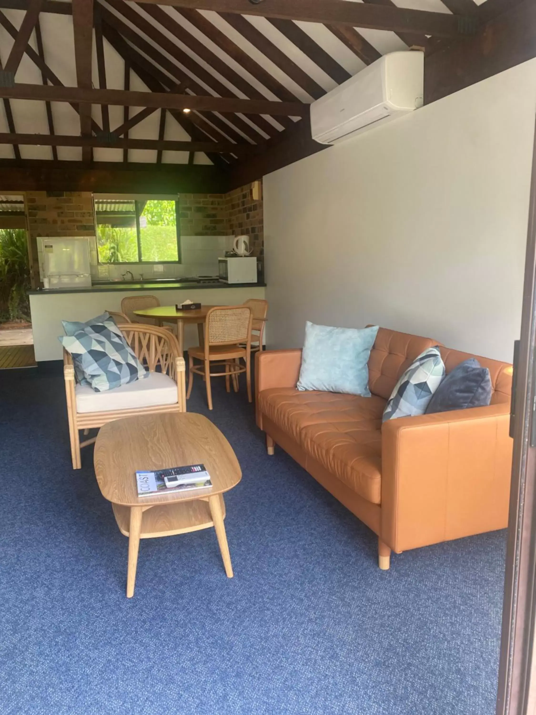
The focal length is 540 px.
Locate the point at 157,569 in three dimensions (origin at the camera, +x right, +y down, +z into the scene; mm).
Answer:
(-479, 915, 2326)

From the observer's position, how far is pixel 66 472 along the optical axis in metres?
3.36

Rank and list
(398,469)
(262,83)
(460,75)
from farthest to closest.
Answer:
(262,83)
(460,75)
(398,469)

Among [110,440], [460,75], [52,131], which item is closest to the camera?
[110,440]

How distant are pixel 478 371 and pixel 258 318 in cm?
323

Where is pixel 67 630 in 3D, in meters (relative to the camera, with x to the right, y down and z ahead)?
(-0.73, 0.99, 1.96)

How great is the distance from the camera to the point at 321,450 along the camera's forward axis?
8.65 ft

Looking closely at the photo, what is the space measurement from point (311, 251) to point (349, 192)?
3.13 feet

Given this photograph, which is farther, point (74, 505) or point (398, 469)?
point (74, 505)

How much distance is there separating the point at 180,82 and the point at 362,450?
18.2ft

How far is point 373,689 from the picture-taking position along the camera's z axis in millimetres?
1677

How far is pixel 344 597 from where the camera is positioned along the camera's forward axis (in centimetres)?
212

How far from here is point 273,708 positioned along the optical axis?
5.29 ft

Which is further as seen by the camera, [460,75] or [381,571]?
[460,75]

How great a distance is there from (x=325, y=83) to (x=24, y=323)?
26.7 feet

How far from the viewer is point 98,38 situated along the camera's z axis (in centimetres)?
587

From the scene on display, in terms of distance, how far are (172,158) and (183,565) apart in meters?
6.92

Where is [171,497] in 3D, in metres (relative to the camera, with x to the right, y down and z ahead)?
(-0.36, 0.52, 2.01)

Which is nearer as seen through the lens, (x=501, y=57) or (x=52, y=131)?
(x=501, y=57)

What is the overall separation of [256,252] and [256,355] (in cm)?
376

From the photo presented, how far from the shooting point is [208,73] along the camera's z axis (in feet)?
18.5

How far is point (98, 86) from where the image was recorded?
6660 mm

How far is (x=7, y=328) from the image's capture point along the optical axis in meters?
10.1
